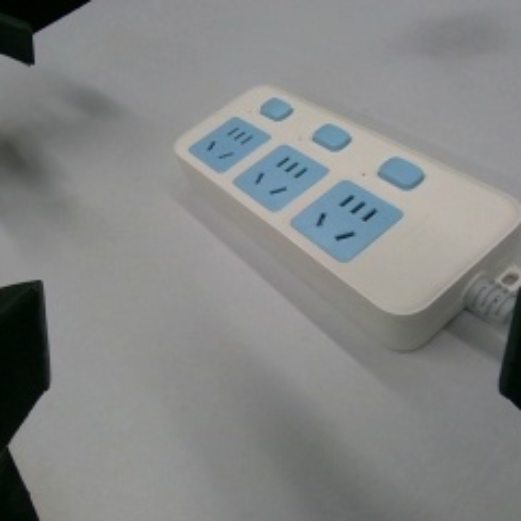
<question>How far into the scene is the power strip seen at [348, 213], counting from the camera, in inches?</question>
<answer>7.7 inches</answer>
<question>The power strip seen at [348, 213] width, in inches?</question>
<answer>2.9 inches</answer>
